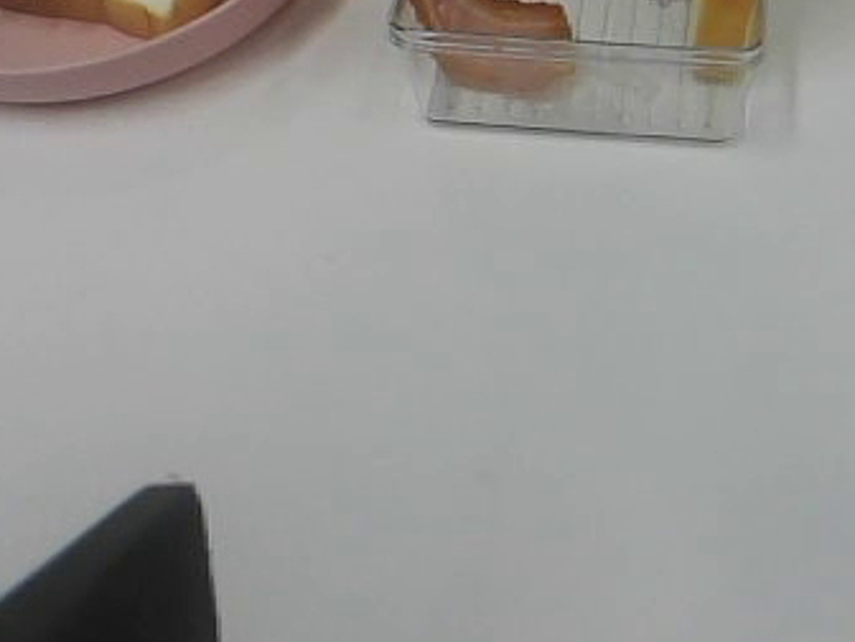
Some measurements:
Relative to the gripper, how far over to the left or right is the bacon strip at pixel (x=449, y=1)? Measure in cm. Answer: About 3.9 cm to the left, I think.
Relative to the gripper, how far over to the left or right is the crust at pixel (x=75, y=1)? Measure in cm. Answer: About 18.7 cm to the left, I think.
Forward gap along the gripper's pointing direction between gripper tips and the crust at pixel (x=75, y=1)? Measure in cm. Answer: The crust at pixel (x=75, y=1) is 40.1 cm ahead.
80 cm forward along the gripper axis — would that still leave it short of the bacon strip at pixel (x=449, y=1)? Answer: No
